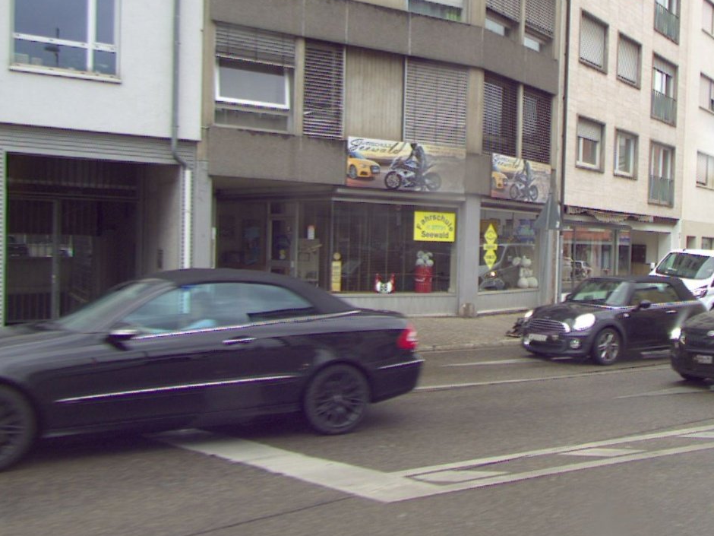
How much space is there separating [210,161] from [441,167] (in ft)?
17.3

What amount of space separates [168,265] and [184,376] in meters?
9.54

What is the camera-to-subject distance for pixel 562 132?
20637 mm

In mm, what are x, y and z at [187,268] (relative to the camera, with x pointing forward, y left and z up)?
(14627, 3225, -1)

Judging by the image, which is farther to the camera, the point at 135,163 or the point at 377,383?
the point at 135,163

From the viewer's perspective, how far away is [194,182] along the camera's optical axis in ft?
47.7

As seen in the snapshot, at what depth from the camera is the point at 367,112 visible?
53.5 ft

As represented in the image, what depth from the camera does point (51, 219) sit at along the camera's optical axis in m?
16.6

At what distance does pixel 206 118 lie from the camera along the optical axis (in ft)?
47.8

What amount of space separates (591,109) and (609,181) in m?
2.47

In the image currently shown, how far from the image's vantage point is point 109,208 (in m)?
20.8

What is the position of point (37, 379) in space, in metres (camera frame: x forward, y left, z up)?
(5.46, 2.25, -0.76)

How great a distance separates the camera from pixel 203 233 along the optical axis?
1465 cm

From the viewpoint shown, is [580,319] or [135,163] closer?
[580,319]

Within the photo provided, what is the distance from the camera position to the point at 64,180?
16733 mm

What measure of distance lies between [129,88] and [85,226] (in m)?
4.22

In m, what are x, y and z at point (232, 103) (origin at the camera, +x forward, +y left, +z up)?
(15.04, 2.47, 3.15)

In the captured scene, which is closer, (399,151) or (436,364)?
(436,364)

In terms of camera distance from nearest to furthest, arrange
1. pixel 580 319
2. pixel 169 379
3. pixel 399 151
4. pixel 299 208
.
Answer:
pixel 169 379 → pixel 580 319 → pixel 399 151 → pixel 299 208

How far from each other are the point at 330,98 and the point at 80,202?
5.95 metres

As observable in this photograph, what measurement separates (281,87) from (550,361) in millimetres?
7982

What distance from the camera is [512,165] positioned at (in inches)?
726

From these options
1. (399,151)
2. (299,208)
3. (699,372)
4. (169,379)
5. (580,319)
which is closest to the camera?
(169,379)
